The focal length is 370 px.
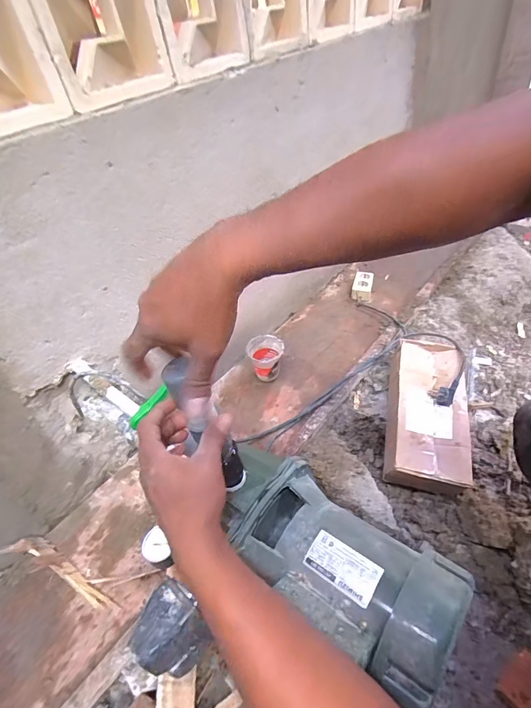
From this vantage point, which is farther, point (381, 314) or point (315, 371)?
point (381, 314)

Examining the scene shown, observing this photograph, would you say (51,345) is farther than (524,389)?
No

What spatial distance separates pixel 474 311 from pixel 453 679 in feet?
3.031

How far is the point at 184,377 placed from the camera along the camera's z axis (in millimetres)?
361

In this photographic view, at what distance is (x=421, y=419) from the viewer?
2.580ft

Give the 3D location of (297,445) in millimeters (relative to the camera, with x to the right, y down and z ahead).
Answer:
(72, 203, 822)

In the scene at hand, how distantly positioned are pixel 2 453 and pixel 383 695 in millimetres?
665

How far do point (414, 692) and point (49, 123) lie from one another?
823 millimetres

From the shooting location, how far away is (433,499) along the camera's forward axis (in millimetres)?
787

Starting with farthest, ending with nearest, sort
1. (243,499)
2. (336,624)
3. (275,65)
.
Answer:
(275,65) > (243,499) > (336,624)

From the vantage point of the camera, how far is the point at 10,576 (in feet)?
2.342

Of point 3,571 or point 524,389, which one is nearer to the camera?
point 3,571

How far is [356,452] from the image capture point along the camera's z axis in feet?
2.973

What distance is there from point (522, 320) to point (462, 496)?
0.691 meters

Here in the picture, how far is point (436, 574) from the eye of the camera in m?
0.384

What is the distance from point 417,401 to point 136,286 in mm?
634

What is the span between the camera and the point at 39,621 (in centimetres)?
66.0

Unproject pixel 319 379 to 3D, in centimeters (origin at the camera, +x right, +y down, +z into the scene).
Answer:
(13.9, 6.7, 95.7)

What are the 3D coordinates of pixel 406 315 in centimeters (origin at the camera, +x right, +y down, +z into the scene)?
(40.8, -10.9, 107.4)

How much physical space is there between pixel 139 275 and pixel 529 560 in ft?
2.826

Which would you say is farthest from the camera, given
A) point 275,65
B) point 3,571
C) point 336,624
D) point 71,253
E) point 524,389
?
point 524,389

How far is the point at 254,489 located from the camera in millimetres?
464

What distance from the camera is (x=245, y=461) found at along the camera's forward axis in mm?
501
